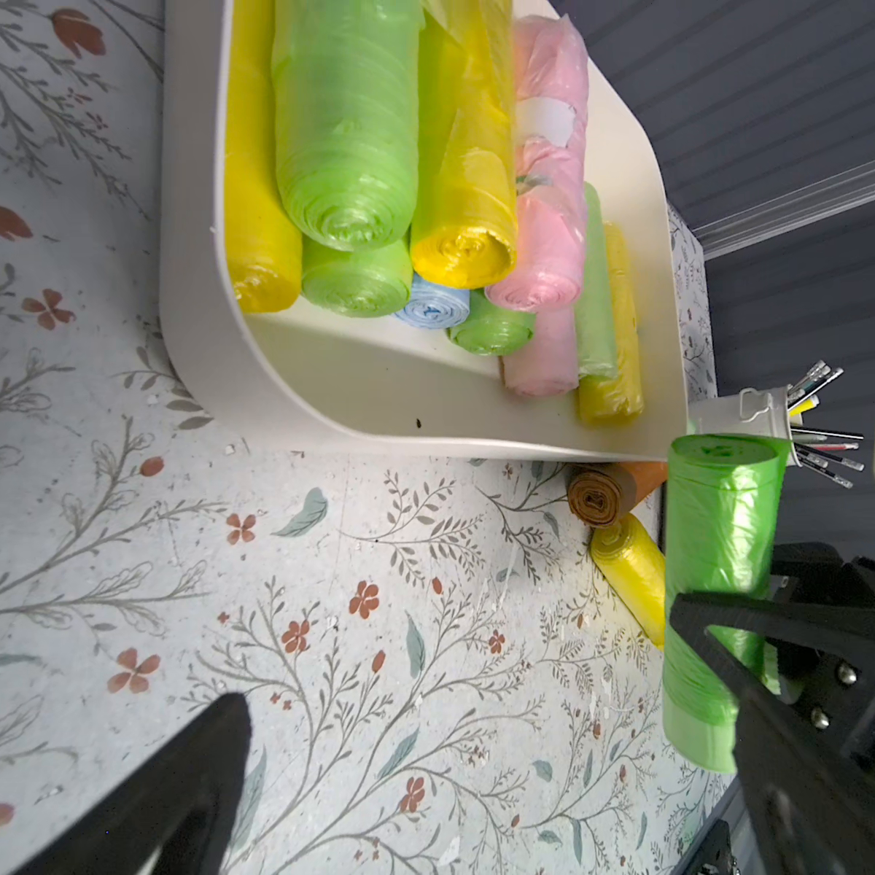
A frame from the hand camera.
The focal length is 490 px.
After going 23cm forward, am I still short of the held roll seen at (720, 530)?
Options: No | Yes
No
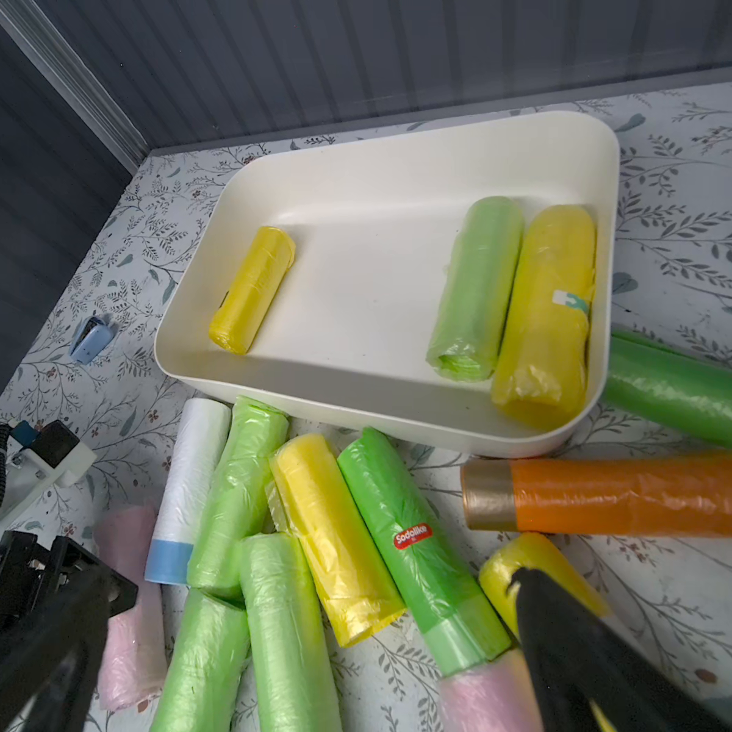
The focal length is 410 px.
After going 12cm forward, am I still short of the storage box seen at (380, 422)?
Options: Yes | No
Yes
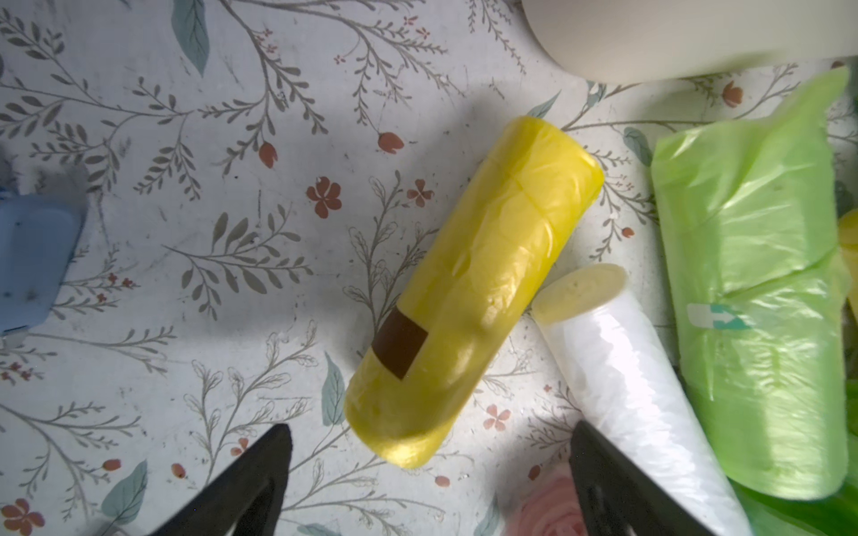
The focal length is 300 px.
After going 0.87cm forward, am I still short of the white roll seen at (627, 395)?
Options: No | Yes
Yes
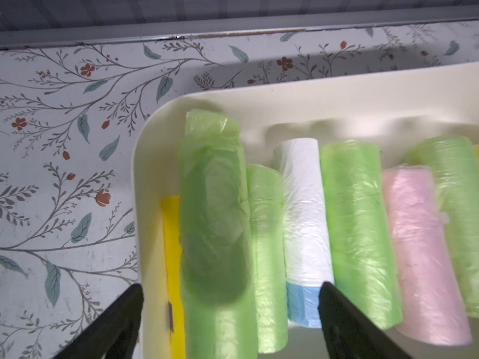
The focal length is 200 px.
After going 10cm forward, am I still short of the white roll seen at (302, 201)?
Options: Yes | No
No
